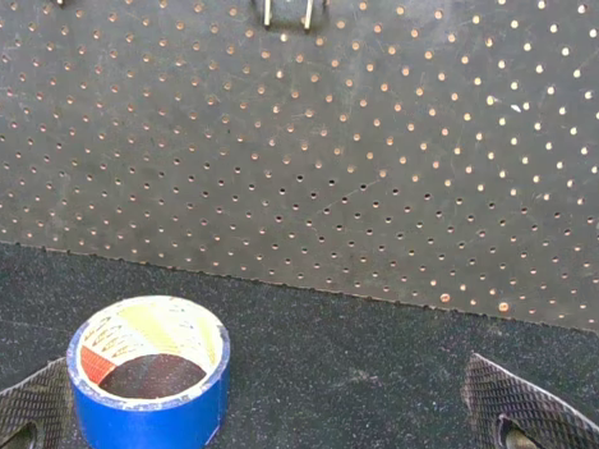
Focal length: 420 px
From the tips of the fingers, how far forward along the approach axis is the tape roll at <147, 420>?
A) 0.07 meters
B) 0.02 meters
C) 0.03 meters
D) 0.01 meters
A) 0.07 meters

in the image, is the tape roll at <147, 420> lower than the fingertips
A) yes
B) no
A) yes

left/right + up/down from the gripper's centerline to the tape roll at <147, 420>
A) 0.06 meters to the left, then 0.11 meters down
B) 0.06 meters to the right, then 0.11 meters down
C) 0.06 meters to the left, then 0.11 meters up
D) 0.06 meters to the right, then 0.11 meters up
A) 0.06 meters to the left, then 0.11 meters down

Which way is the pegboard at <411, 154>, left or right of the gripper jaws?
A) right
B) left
A) right

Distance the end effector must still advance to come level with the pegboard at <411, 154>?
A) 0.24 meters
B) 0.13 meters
A) 0.24 meters

